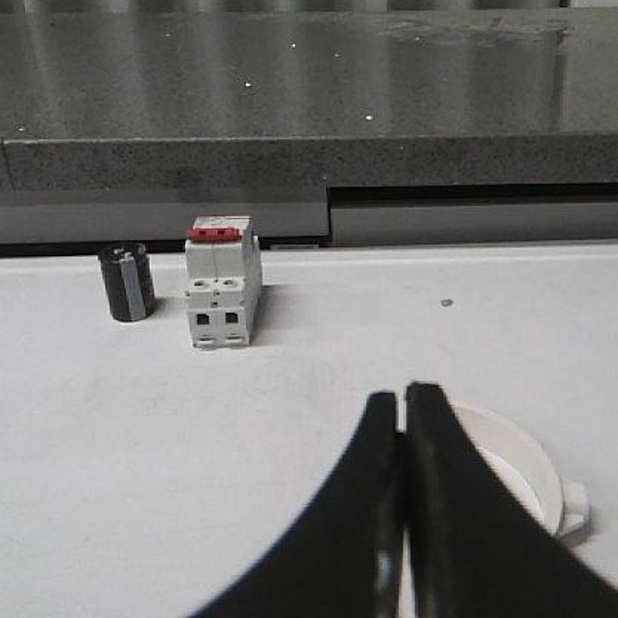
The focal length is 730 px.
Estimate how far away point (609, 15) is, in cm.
103.0
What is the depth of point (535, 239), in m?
0.603
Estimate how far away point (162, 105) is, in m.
0.616
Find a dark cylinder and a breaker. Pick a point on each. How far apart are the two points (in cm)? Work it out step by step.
Dark cylinder: at (125, 261), depth: about 47.4 cm
Breaker: at (223, 258), depth: about 45.1 cm
Gap across the image: about 6.8 cm
Depth gap = 47.4 - 45.1 = 2.3 cm
Straight-line distance = sqrt(gap across the image^2 + depth gap^2) = sqrt(6.8^2 + 2.3^2) = 7.2 cm
